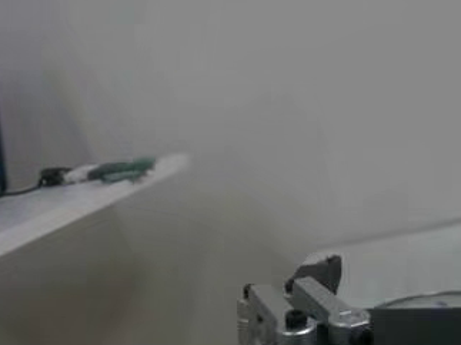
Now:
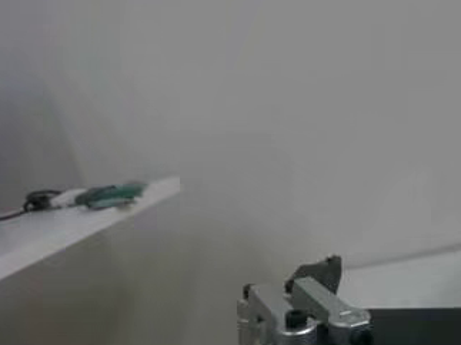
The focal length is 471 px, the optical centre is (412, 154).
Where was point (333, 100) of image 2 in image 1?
[337, 77]
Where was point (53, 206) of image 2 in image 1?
[67, 181]
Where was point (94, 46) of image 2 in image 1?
[101, 25]
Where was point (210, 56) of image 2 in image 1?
[216, 34]
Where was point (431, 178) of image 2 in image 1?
[435, 154]
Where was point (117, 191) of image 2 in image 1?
[129, 166]
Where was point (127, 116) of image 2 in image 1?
[135, 94]
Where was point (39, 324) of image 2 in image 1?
[54, 298]
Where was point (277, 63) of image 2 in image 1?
[282, 40]
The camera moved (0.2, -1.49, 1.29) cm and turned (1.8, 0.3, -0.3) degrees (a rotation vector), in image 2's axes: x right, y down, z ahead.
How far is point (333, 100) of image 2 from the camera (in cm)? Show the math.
Same point in image 1: (337, 77)
Lens distortion: small
Corrected for the turn = (337, 77) rotated by (-1.8, -0.3, 0.3) degrees = (335, 92)
Disparity in y = 92 - 100 = -8 px, too small to triangulate
Depth ≈ 70.7 cm
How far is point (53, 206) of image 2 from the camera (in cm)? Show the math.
Same point in image 1: (67, 181)
Lens distortion: too large to triangulate
Depth ≈ 59.5 cm
